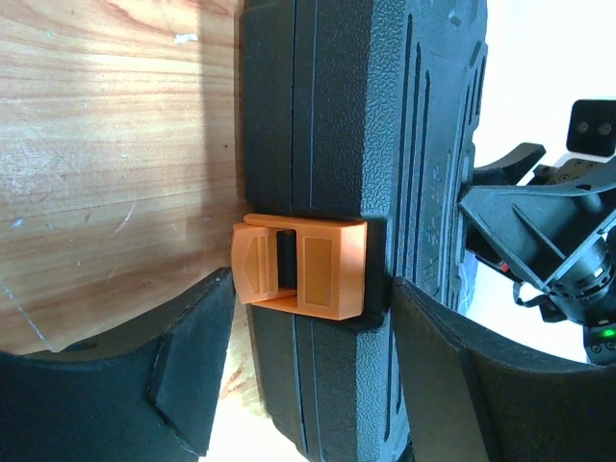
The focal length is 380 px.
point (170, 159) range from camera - 13.3 cm
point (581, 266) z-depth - 26.7 cm
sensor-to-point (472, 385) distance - 7.0 cm
